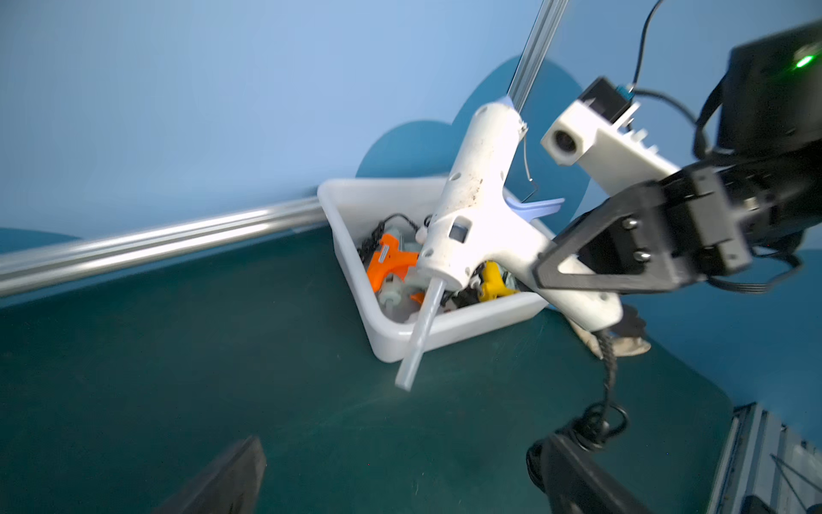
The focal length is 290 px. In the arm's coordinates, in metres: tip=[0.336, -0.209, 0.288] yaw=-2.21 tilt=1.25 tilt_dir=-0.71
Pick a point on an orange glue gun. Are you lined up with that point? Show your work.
Orange glue gun: pixel (391, 263)
Spot straight below the gripper: below the image
Gap right in the image ≈ 0.020 m
Gap up in the image ≈ 0.288 m
Image right, in the arm's axes = (cos(yaw), sin(yaw)) = (cos(-2.21), sin(-2.21)) = (-0.597, -0.803)
Image up, in the arm's axes = (-sin(yaw), cos(yaw)) = (0.803, -0.597)
Move = gap right * image right + gap up * image up = 0.020 * (-0.597, -0.803) + 0.288 * (0.803, -0.597) = (0.219, -0.188) m
Goal = tip + move = (0.336, -0.209) + (0.219, -0.188) = (0.555, -0.397) m
Length of the move = sqrt(0.219^2 + (-0.188)^2) = 0.289 m
Lined up (within 0.02 m)? 0.289 >= 0.02, so no
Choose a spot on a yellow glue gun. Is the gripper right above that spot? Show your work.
Yellow glue gun: pixel (493, 285)
Spot straight below the gripper: below the image
Gap right in the image ≈ 0.193 m
Gap up in the image ≈ 0.285 m
Image right, in the arm's axes = (cos(yaw), sin(yaw)) = (cos(-2.21), sin(-2.21)) = (-0.597, -0.803)
Image up, in the arm's axes = (-sin(yaw), cos(yaw)) = (0.803, -0.597)
Move = gap right * image right + gap up * image up = 0.193 * (-0.597, -0.803) + 0.285 * (0.803, -0.597) = (0.114, -0.325) m
Goal = tip + move = (0.336, -0.209) + (0.114, -0.325) = (0.450, -0.534) m
Length of the move = sqrt(0.114^2 + (-0.325)^2) = 0.344 m
Lined up (within 0.02 m)? 0.344 >= 0.02, so no
